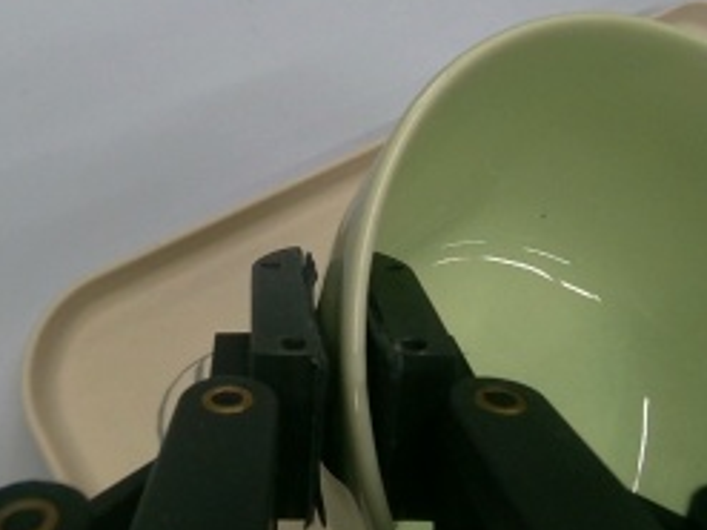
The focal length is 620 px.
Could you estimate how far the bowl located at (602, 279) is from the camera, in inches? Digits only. 5.7
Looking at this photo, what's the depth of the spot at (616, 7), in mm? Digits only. 333
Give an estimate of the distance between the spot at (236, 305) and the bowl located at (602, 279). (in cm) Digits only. 10.7
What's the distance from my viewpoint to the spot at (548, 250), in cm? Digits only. 14.8
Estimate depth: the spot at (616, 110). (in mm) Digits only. 111
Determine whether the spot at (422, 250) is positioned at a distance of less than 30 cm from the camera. yes
